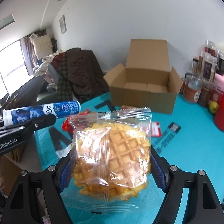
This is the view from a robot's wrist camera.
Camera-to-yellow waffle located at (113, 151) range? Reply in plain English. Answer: About 9 cm.
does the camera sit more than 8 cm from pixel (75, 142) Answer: Yes
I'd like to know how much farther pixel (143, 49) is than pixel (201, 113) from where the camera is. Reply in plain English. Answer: Looks like 19 cm.
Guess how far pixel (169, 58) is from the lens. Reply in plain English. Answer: Maybe 53 cm.
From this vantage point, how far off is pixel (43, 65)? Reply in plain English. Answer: Around 147 cm.
